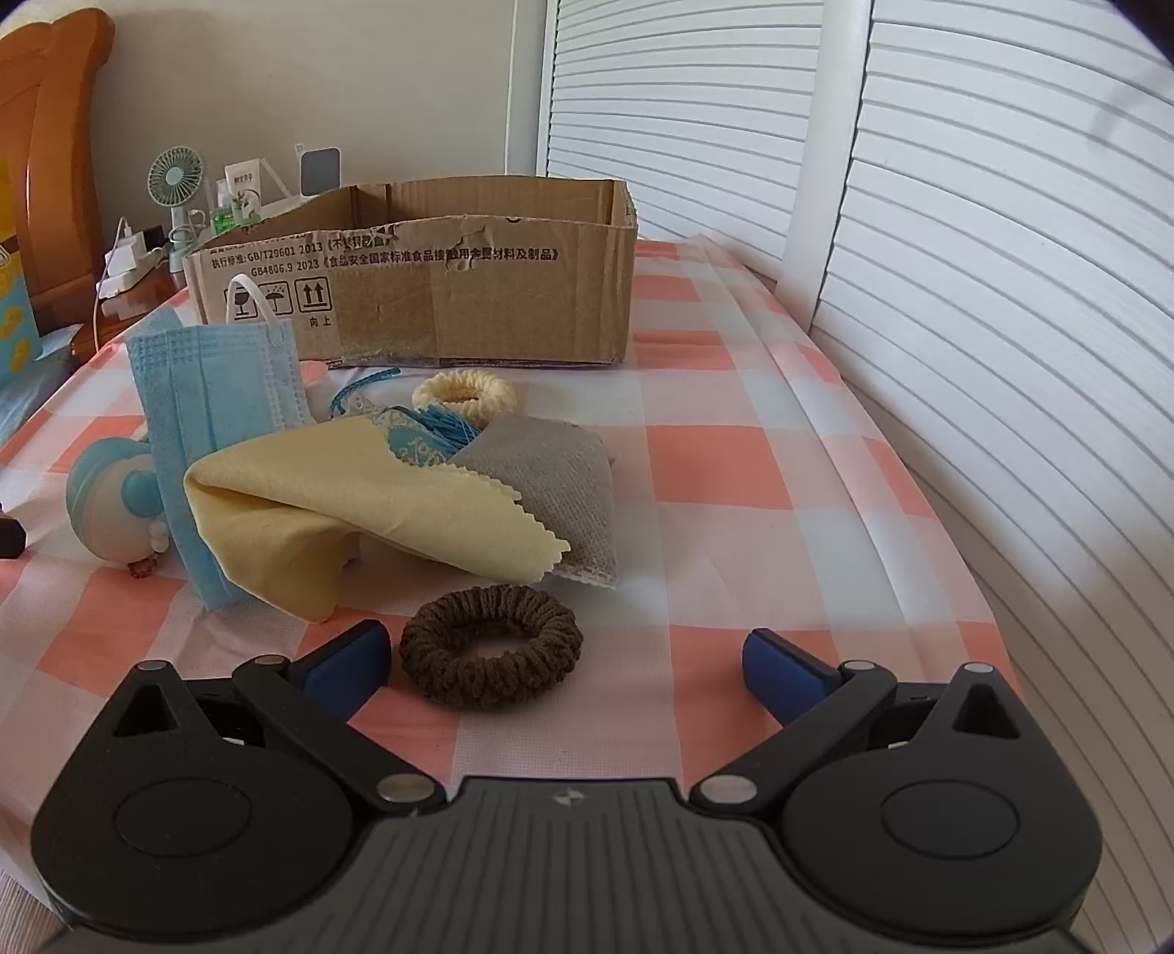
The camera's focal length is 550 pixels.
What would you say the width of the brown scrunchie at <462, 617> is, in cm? About 4.7 cm
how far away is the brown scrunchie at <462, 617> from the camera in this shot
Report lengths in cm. About 14.7 cm
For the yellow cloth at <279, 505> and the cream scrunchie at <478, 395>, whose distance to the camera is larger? The cream scrunchie
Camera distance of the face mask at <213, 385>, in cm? About 13.4 cm
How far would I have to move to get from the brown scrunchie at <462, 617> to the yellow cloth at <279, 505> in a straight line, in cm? About 6.0 cm
